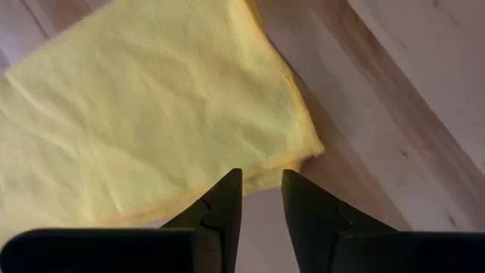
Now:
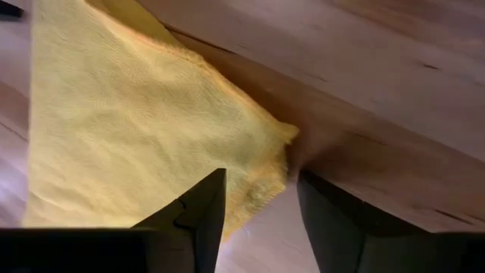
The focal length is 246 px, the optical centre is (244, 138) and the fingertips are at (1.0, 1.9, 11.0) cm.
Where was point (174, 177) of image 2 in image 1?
[199, 137]
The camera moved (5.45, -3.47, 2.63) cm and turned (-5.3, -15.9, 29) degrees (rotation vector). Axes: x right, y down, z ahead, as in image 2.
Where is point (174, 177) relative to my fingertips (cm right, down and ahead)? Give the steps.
Same point in image 1: (199, 137)
Lens distortion: small
Without the rotation = (199, 137) rotated by (5.3, 15.9, -29) degrees = (264, 120)
Shift in x = 264 - 174 = 90 px
Pixels from centre = 264 - 244 = 20 px
Depth = (focal length × move right - pixels from centre × move ahead) / shift = (246 × 5.45 - 20 × 2.63) / 90 = (1340.7 - 52.6) / 90 = 1288.1 / 90 = 14.3 cm
Right of the camera = (x - centre x) × depth / focal length = (174 - 244) × 14.3 / 246 = -4.1 cm
Down from the camera = (y - centre y) × depth / focal length = (177 - 138) × 14.3 / 246 = 2.3 cm
From the fingertips = (right, down, depth) - fingertips = (-4.1, 2.3, 14.3) - (1.0, 1.9, 11.0) = (-5.1, 0.4, 3.3) cm
Between the fingers? no
